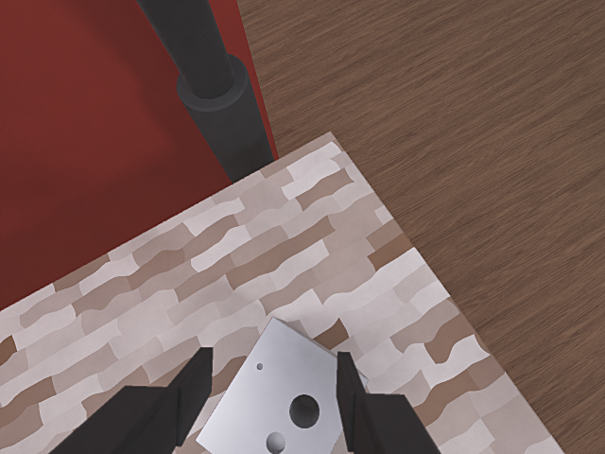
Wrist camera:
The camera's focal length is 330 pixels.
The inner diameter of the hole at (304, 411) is 2.1 centimeters.
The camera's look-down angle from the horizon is 71°.
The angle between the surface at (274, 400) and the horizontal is 0°.
